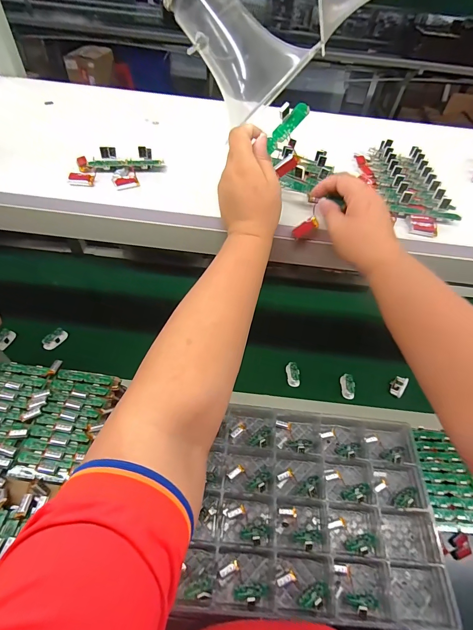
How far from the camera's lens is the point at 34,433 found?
0.537m

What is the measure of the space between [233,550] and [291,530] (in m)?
0.108

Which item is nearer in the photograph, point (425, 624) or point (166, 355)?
point (166, 355)

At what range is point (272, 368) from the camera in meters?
0.799

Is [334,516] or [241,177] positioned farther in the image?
[334,516]

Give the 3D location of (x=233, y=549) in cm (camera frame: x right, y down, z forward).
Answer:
(-0.4, 36.3, 49.7)

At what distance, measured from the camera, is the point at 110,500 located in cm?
19.6

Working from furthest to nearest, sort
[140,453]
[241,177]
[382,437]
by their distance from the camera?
[382,437]
[241,177]
[140,453]

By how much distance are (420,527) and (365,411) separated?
35.5 cm

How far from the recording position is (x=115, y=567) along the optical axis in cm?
18.2

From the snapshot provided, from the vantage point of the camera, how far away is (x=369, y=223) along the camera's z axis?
1.057ft

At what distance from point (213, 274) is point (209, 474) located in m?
0.415

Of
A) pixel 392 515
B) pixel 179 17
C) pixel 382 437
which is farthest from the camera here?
pixel 382 437

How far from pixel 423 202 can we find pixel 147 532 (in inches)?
18.92

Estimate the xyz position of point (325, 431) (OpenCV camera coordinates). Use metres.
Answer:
(0.177, 0.234, 0.642)

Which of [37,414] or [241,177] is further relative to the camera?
[37,414]

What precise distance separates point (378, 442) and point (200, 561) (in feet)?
1.292

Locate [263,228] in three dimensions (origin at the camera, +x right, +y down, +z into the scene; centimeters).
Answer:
(3.0, -9.4, 34.8)

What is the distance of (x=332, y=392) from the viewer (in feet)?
2.548

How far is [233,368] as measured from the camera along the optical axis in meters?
0.305

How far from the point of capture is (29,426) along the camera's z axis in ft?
1.779

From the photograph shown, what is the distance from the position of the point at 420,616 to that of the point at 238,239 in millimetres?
629

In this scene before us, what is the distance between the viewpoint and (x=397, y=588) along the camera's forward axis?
51.3cm
